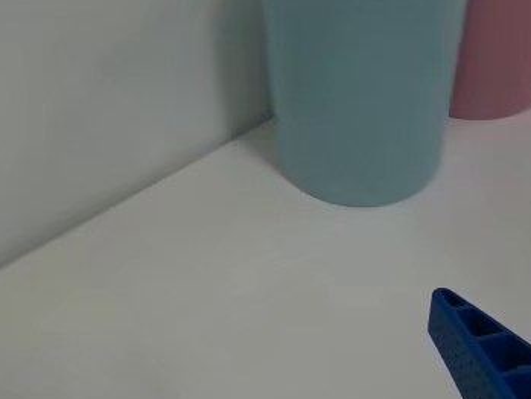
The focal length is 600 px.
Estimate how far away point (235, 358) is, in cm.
41.3
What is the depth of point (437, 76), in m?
0.443
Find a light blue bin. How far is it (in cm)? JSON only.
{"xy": [364, 20], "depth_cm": 39.3}
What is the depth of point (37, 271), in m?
0.514
